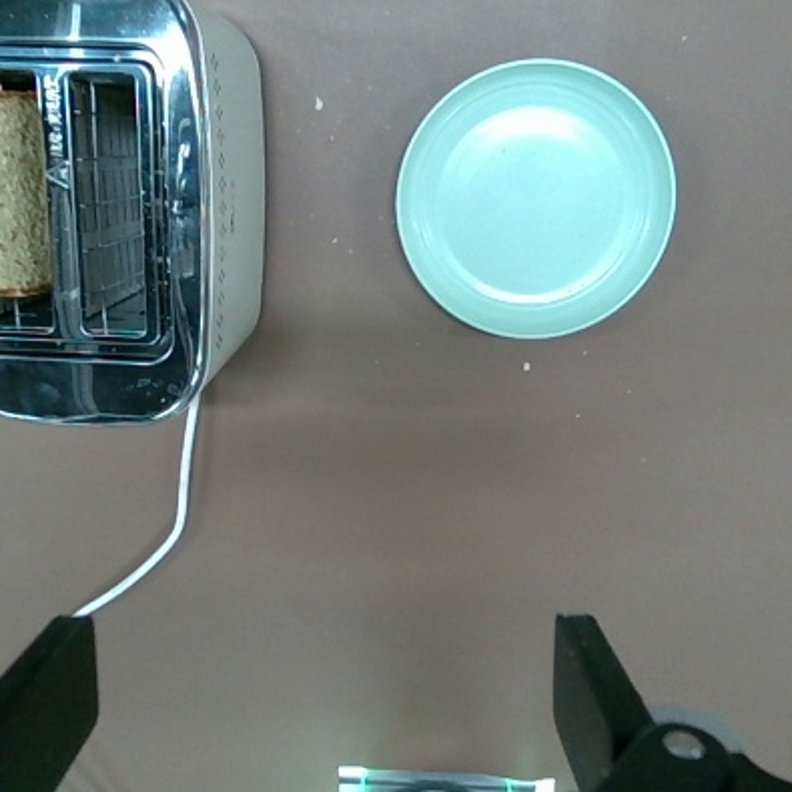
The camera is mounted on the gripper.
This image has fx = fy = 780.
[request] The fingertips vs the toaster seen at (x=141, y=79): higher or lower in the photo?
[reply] The fingertips are lower in the photo.
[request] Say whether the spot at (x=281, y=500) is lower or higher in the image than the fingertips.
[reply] The spot at (x=281, y=500) is higher in the image.
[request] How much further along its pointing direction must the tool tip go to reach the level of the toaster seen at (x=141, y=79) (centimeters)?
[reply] That'd be 24cm.
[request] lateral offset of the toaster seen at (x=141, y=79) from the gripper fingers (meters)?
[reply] Approximately 0.11m to the left.
